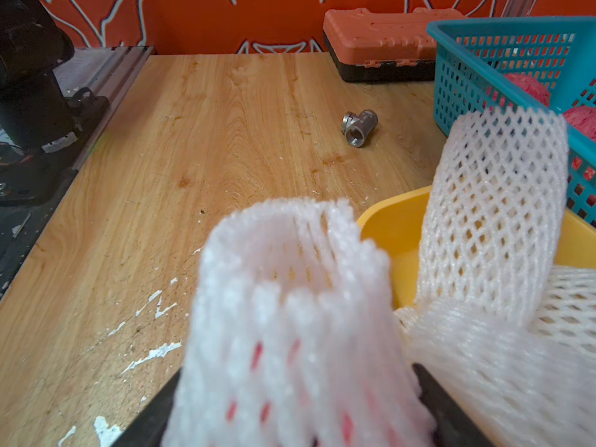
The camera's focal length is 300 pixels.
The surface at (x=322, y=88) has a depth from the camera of 46 cm.
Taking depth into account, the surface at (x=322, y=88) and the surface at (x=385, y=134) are 14 cm apart.
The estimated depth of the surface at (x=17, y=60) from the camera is 26 cm.
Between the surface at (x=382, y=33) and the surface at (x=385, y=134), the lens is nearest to the surface at (x=385, y=134).
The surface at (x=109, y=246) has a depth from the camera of 26 cm.
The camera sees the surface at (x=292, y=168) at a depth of 34 cm.
